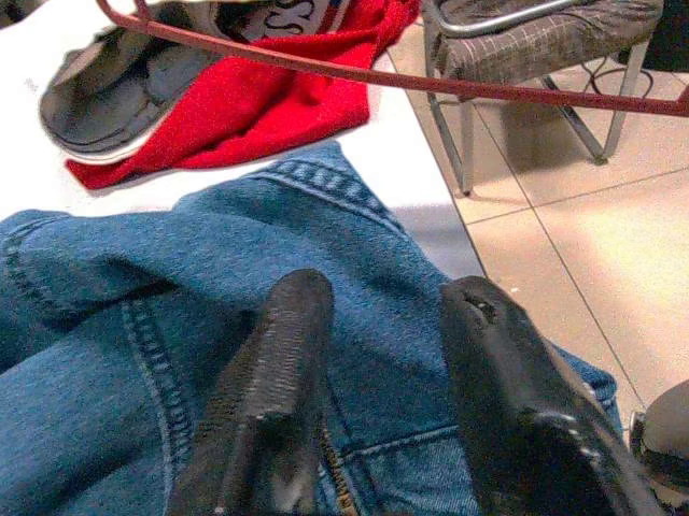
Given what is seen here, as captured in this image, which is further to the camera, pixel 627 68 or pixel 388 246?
pixel 627 68

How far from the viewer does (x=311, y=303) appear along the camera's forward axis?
0.262 ft

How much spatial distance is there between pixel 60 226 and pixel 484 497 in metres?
0.125

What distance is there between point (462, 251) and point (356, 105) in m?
0.147

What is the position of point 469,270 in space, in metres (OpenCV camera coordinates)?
(0.066, 0.007, 0.224)

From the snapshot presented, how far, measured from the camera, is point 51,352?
5.31 inches

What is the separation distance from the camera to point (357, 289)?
0.127m

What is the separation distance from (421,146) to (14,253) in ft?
0.778

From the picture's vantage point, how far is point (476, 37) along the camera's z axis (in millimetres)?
883

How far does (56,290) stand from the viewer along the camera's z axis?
0.411 ft

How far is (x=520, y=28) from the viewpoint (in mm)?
858

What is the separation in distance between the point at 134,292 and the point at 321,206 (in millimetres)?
61

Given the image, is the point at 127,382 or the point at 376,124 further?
the point at 376,124

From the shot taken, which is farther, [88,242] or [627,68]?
[627,68]

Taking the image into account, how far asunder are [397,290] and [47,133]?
1.069 ft

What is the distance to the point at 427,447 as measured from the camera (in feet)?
0.428

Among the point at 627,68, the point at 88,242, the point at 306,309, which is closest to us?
the point at 306,309

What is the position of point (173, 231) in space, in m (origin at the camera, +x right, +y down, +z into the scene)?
(-0.045, -0.007, 0.114)

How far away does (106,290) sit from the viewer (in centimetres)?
12.1

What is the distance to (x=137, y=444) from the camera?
0.427 feet

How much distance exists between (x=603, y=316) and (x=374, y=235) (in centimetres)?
95.0

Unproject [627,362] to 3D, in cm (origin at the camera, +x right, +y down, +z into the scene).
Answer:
(56.1, 21.0, 84.2)

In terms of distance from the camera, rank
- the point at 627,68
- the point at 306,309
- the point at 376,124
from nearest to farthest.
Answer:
the point at 306,309
the point at 376,124
the point at 627,68
